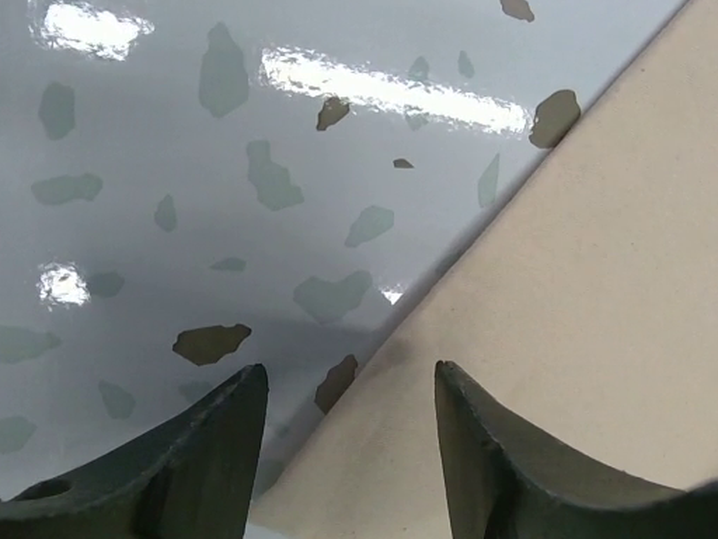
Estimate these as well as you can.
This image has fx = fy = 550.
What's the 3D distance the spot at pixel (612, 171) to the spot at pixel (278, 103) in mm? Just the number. 106
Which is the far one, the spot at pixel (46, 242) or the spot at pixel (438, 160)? spot at pixel (438, 160)
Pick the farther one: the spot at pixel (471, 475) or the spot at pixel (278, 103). spot at pixel (278, 103)
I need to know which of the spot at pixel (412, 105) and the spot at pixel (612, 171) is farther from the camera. spot at pixel (612, 171)
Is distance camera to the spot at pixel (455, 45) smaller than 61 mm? No.
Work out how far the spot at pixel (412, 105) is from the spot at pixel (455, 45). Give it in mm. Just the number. 19
